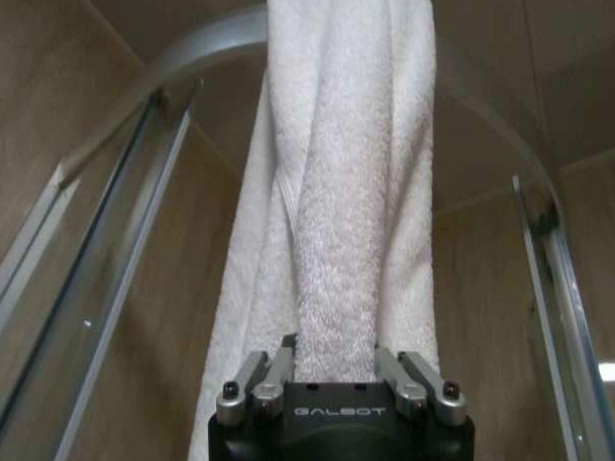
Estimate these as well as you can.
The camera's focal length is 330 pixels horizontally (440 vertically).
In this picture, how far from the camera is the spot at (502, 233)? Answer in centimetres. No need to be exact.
about 96 cm

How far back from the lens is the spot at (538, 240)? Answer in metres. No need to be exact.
about 0.50 m

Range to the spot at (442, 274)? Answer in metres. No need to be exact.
about 1.03 m

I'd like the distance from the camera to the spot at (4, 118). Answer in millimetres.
about 661 mm

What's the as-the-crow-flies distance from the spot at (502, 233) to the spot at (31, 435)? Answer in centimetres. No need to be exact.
about 108 cm

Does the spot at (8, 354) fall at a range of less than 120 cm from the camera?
yes

